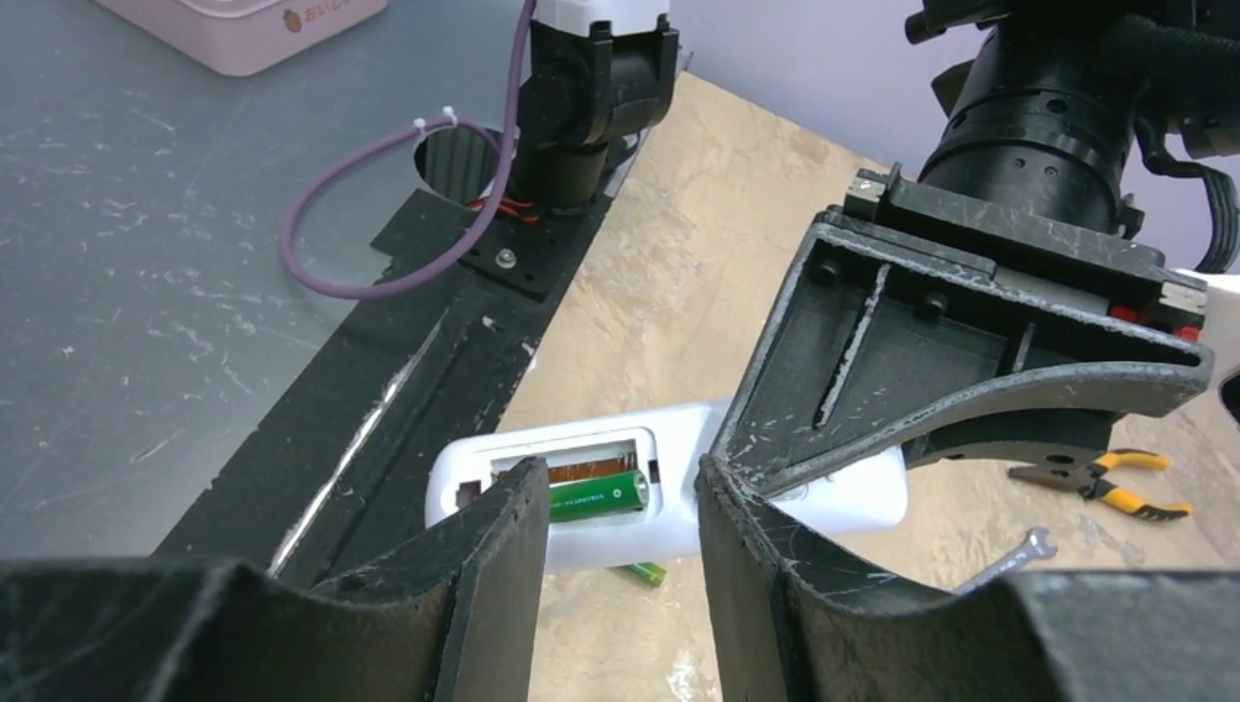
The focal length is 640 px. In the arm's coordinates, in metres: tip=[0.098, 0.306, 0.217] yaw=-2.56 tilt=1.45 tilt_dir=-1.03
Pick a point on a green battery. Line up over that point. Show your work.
Green battery: pixel (591, 497)
Where the gripper would land: (583, 530)
Gap right in the image ≈ 0.001 m
Gap up in the image ≈ 0.007 m
Image right, in the arm's axes = (cos(yaw), sin(yaw)) = (cos(-2.56), sin(-2.56)) = (-0.836, -0.549)
Image up, in the arm's axes = (-sin(yaw), cos(yaw)) = (0.549, -0.836)
Move = gap right × image right + gap up × image up = 0.001 × (-0.836, -0.549) + 0.007 × (0.549, -0.836) = (0.003, -0.006) m
Target = tip + move = (0.098, 0.306) + (0.003, -0.006) = (0.101, 0.300) m
Length of the move = √(0.003² + (-0.006)²) = 0.007 m
Lined up before moving (within 0.02 m)? 0.007 < 0.02, so yes
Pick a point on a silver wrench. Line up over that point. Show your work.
Silver wrench: pixel (1036, 547)
Where the gripper would land: (583, 530)
Gap right in the image ≈ 0.355 m
Gap up in the image ≈ 0.084 m, ignoring height (the point only appears below the landing spot because of the viewpoint)
Image right, in the arm's axes = (cos(yaw), sin(yaw)) = (cos(-2.56), sin(-2.56)) = (-0.836, -0.549)
Image up, in the arm's axes = (-sin(yaw), cos(yaw)) = (0.549, -0.836)
Move = gap right × image right + gap up × image up = 0.355 × (-0.836, -0.549) + 0.084 × (0.549, -0.836) = (-0.251, -0.265) m
Target = tip + move = (0.098, 0.306) + (-0.251, -0.265) = (-0.153, 0.041) m
Length of the move = √((-0.251)² + (-0.265)²) = 0.365 m
Lined up before moving (within 0.02 m)? 0.365 ≥ 0.02, so no
